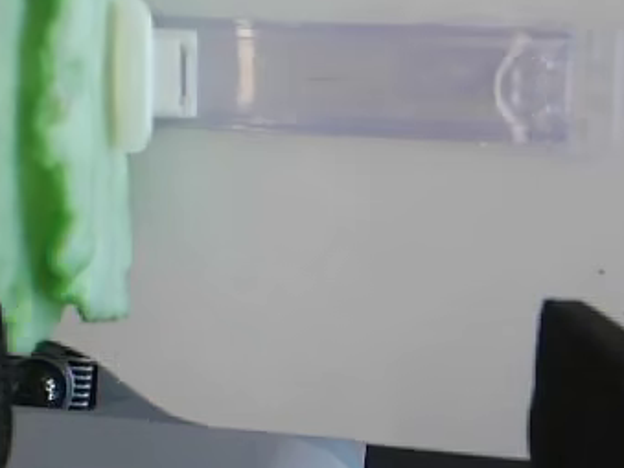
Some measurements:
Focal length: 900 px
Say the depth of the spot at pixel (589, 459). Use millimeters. ~107 millimetres
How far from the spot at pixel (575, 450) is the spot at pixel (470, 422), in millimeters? ~182 millimetres
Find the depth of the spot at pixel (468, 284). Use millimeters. ~282 millimetres
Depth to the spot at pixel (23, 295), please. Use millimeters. ~182 millimetres
